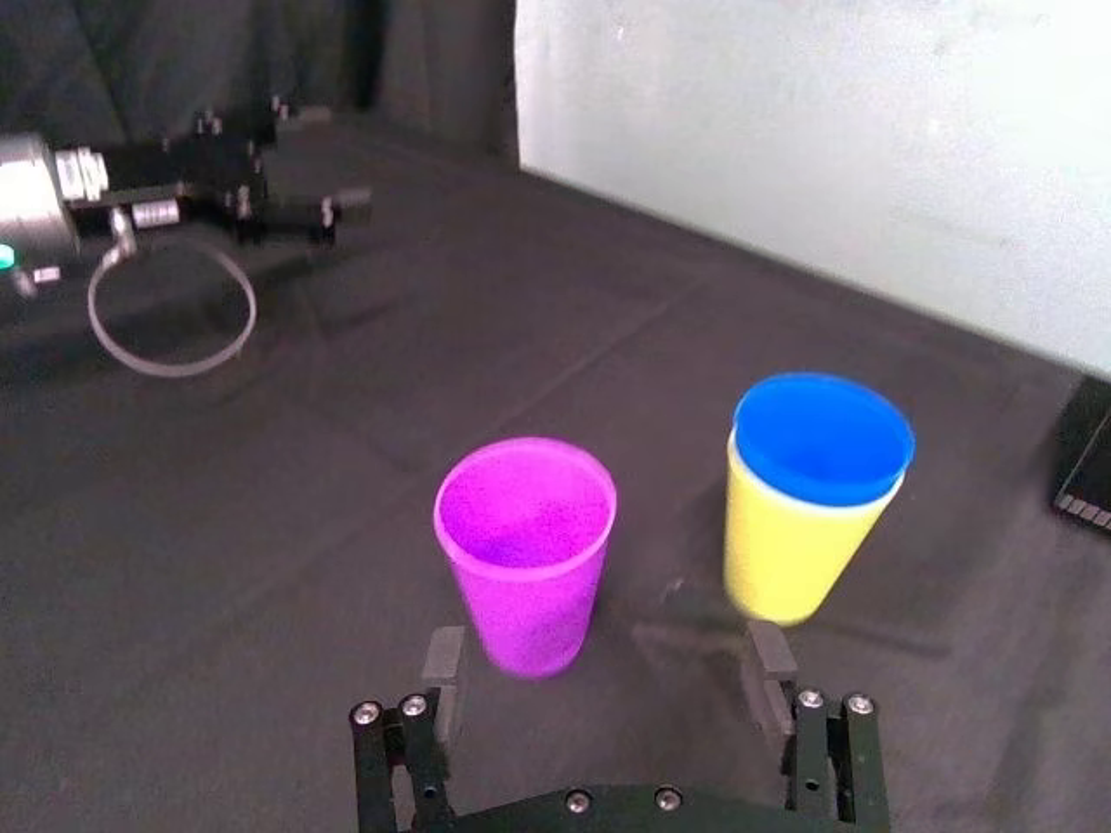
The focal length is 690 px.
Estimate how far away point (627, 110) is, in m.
0.902
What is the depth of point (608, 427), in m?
0.397
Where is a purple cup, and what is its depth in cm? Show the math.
Location: (526, 552)
Edge pixels: (489, 657), (543, 438)
Size in pixels = √((543 − 489)² + (657 − 438)²) = 226 px
Real size ≈ 9.1 cm
Distance from the camera = focal length × real size ÷ size in pixels = 690 × 9.1 ÷ 226 = 27.8 cm
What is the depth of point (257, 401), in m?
0.417
